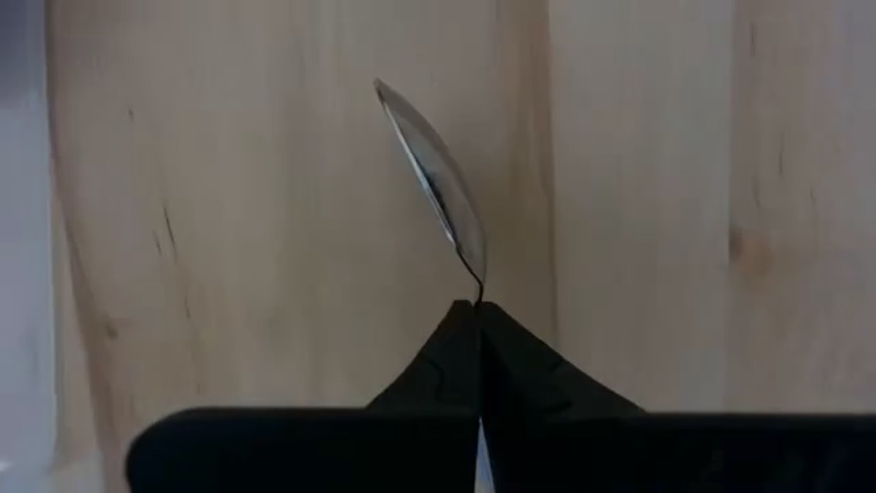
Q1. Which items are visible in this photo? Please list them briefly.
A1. Metal spoon, black gripper, wooden surface

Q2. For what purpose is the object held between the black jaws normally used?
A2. It is normally used for eating, stirring or serving food.

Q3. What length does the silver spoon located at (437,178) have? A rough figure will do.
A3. 51 mm

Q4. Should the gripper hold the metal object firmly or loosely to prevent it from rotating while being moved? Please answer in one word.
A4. Firmly

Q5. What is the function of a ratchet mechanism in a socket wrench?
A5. It allows the handle to turn the fastener in one direction while swinging back freely in the other.

